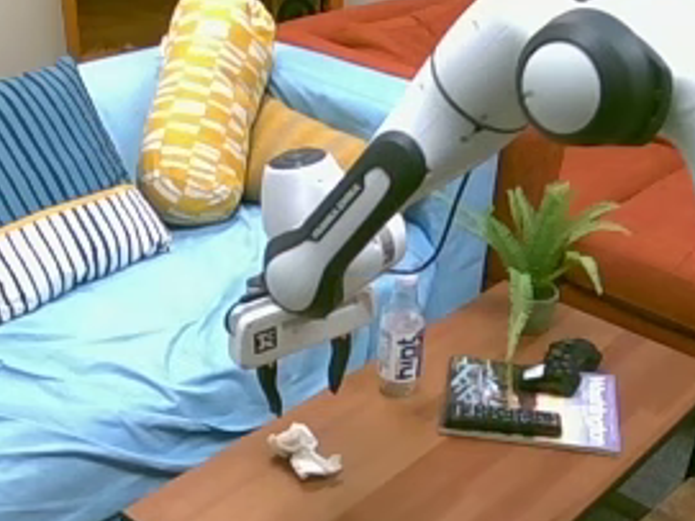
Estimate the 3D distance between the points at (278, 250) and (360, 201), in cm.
12.1
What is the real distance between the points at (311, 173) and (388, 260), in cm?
12.7
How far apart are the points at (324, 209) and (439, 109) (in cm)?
15.4
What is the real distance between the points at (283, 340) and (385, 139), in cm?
37.0
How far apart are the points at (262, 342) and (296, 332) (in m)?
0.047
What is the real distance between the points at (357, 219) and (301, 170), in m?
0.163
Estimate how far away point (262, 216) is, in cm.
117.0
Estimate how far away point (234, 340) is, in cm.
123.1
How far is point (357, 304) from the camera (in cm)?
129.3
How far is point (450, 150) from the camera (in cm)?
93.5
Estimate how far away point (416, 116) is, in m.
0.936
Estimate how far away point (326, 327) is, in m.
1.285
